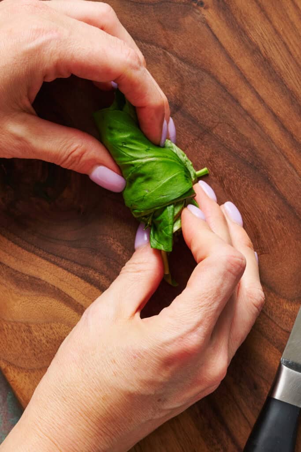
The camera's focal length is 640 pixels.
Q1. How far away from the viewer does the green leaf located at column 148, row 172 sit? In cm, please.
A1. about 32.1 cm

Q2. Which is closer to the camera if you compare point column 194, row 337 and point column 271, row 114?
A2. point column 194, row 337

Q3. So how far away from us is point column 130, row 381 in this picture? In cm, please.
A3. about 29.1 cm

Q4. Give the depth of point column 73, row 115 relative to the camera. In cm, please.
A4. about 34.5 cm

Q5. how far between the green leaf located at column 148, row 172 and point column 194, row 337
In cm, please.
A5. about 8.6 cm

